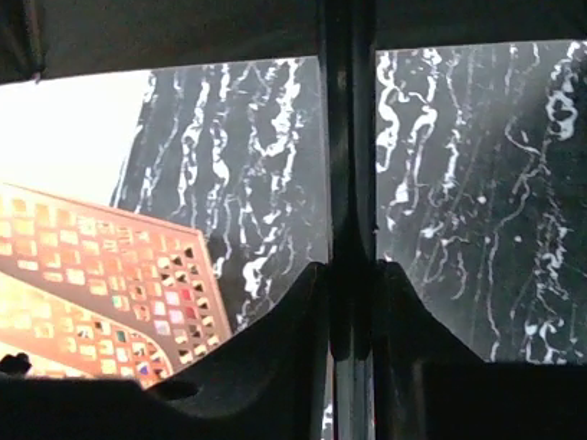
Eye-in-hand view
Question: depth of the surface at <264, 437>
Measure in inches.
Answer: 2.5 inches

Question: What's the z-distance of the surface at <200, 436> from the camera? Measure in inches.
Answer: 1.9 inches

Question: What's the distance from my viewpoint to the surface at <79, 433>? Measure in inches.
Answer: 1.4 inches

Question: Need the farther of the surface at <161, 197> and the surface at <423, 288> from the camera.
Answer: The surface at <161, 197>

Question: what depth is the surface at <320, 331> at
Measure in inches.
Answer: 4.7 inches

